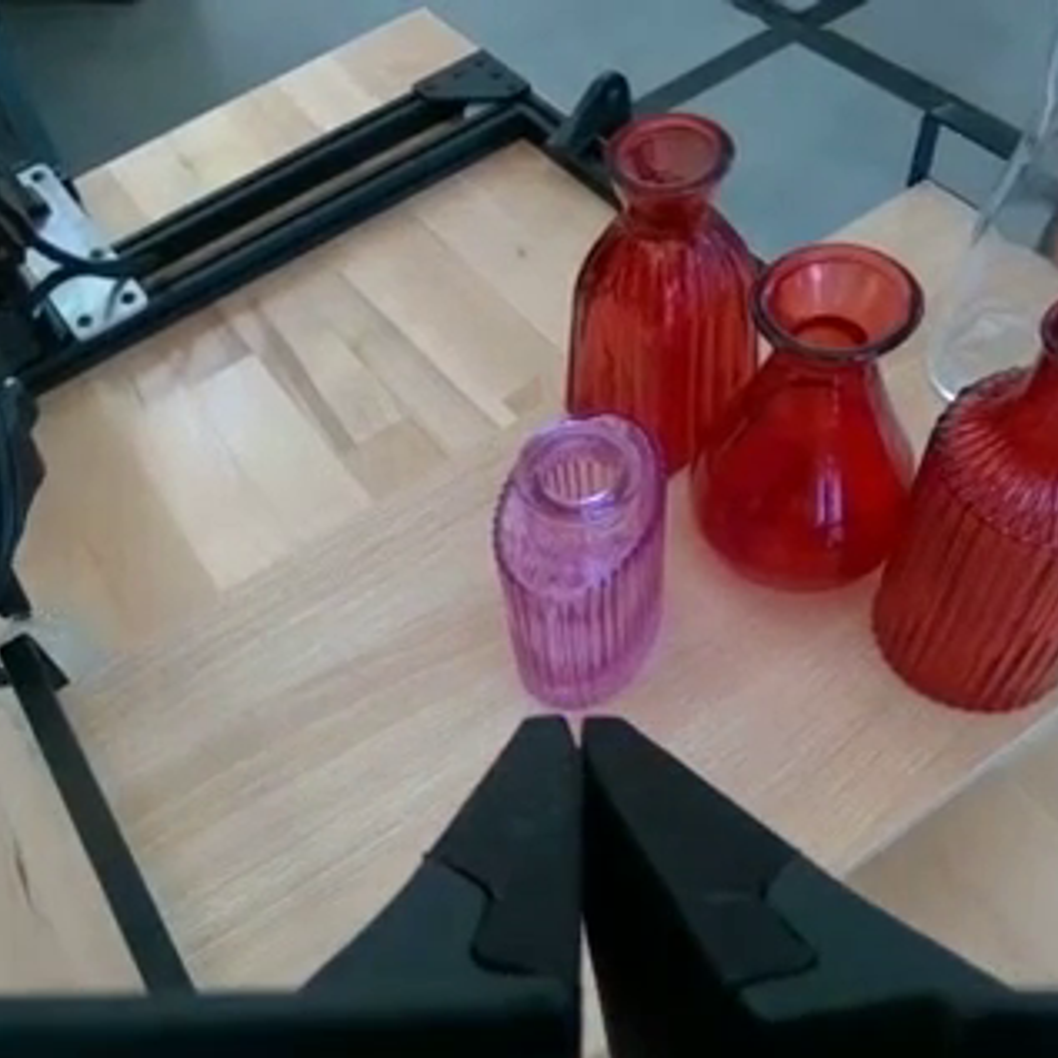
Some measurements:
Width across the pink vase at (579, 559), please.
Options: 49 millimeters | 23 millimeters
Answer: 49 millimeters
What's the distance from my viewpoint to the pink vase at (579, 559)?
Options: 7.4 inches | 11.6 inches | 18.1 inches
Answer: 11.6 inches
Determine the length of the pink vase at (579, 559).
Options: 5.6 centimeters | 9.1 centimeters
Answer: 9.1 centimeters
